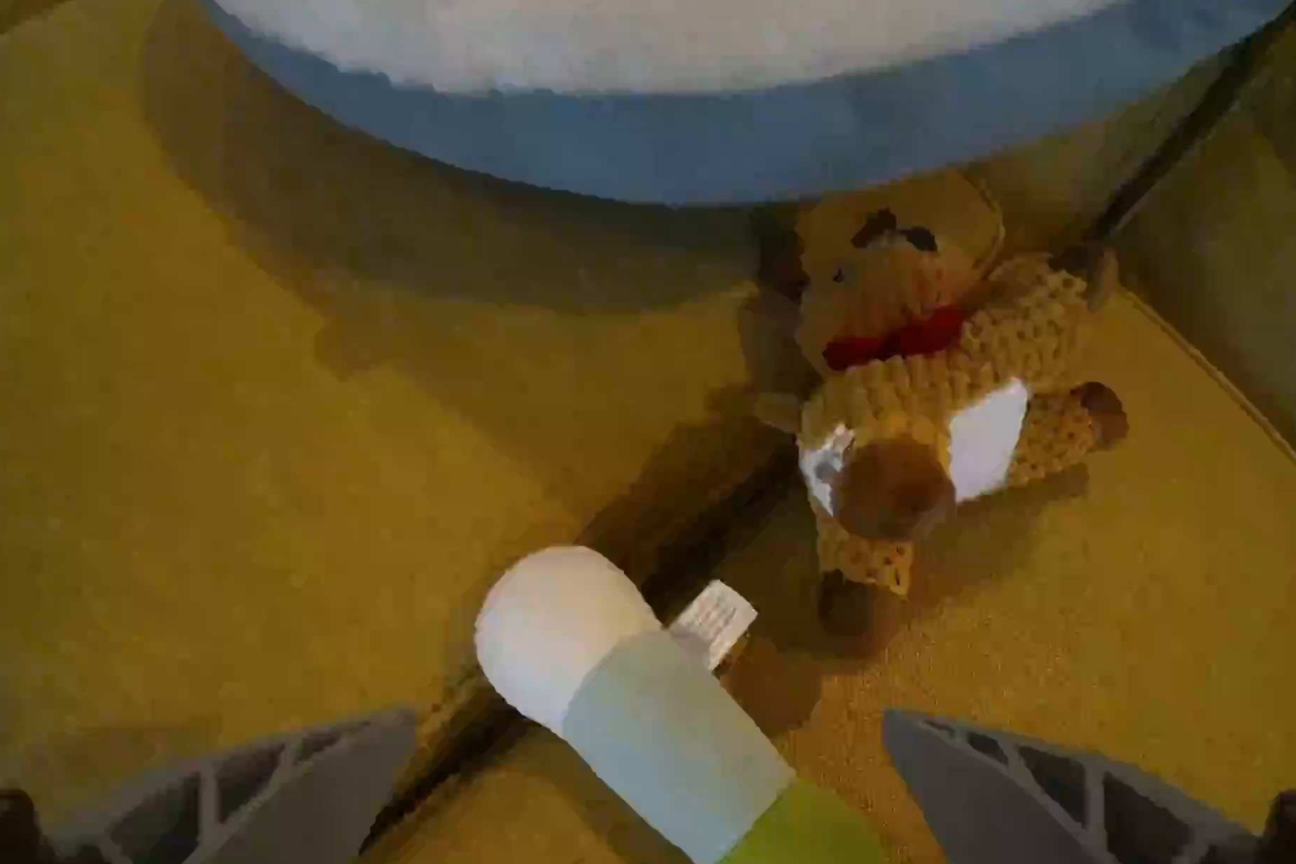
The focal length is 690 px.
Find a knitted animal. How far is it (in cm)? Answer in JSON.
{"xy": [949, 396], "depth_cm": 21.2}
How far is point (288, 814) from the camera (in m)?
0.078
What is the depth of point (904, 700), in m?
0.230
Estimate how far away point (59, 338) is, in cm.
22.7
